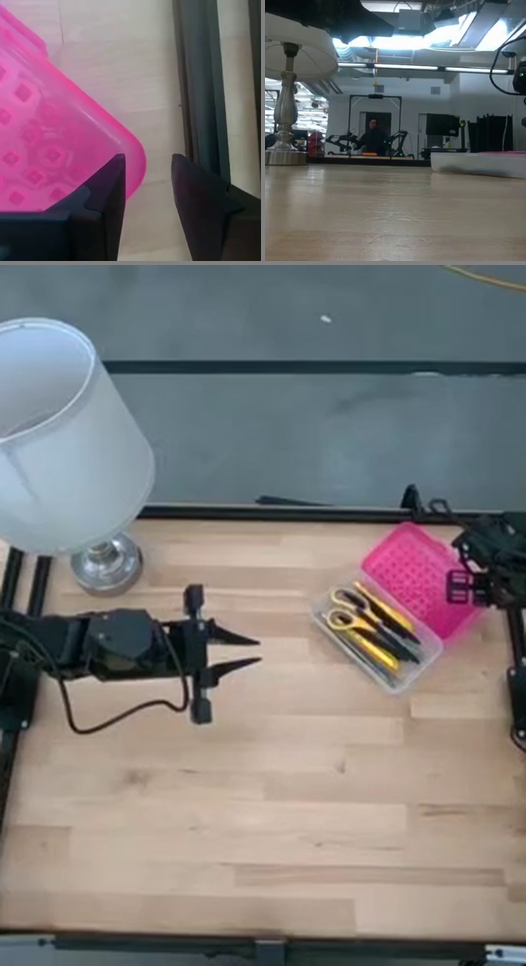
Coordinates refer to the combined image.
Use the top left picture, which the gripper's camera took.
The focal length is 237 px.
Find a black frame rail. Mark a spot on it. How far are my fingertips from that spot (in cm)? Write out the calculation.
Where the fingertips would meet: pixel (148, 169), depth ≈ 10.9 cm
Black frame rail: pixel (206, 94), depth ≈ 14.0 cm
Ahead = object depth - fingertip depth = 14.0 - 10.9 = 3.1 cm
Right of the fingertips ≈ 3.8 cm
Down from the fingertips ≈ -3.9 cm
Total distance = √(ahead² + right² + down²) = √(3.1² + 3.8² + (-3.9)²) = 6.3 cm
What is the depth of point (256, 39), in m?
0.147
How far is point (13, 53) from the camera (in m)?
0.126
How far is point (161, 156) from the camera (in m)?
0.151
